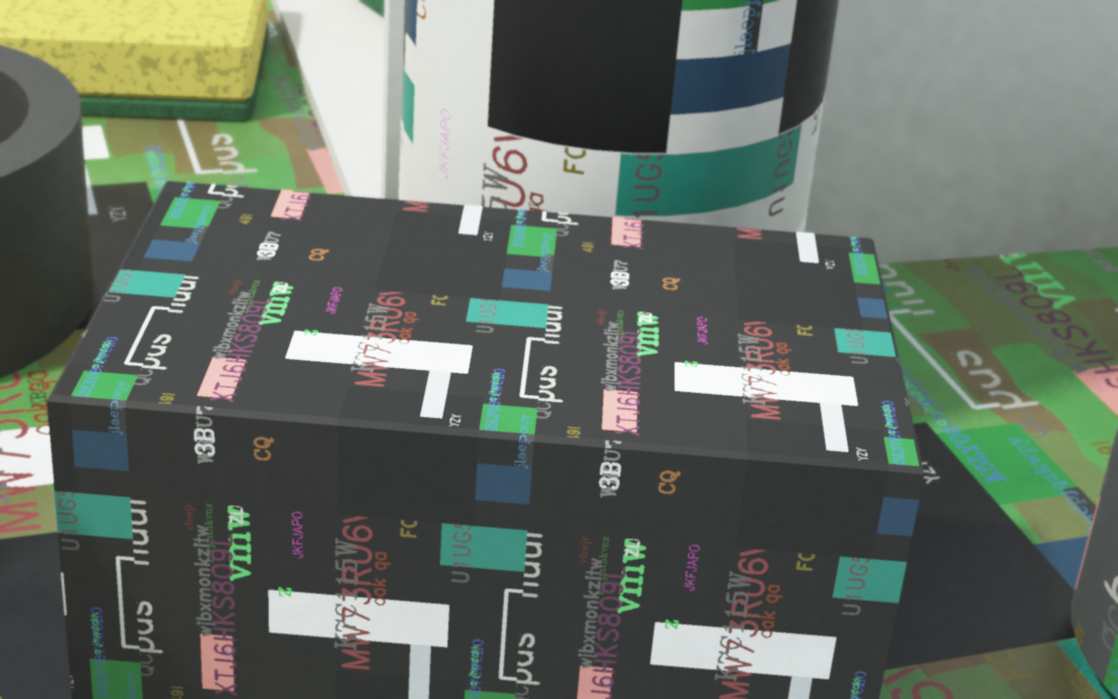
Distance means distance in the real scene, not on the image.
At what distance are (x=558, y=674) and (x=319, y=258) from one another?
0.079m

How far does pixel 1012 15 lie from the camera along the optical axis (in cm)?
46.3

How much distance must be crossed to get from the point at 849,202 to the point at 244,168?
0.548 feet

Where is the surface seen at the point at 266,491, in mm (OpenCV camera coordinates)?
(-43, 21, 273)

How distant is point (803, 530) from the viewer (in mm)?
271

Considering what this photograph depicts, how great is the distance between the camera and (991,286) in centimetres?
48.4

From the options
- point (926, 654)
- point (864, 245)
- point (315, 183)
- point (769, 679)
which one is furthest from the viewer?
point (315, 183)

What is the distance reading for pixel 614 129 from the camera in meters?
0.347

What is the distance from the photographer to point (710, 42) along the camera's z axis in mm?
341

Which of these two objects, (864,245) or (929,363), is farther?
(929,363)

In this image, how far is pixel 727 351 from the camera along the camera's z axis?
0.952 feet

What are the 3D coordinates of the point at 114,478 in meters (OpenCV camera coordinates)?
(-0.065, 0.019, 0.273)

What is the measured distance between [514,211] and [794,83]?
67mm

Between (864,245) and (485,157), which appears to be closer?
(864,245)

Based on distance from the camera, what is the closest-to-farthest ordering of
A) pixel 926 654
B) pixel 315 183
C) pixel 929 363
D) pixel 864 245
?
pixel 864 245 → pixel 926 654 → pixel 929 363 → pixel 315 183

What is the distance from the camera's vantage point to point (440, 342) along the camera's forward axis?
28.7 centimetres

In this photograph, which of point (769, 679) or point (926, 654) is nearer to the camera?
point (769, 679)

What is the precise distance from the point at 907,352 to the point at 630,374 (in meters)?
0.184

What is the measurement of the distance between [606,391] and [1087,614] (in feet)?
0.394

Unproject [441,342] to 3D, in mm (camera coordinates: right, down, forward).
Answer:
(-18, -1, 287)

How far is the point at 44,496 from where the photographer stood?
0.377 meters

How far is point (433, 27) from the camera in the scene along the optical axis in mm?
358

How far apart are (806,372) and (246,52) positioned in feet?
0.951
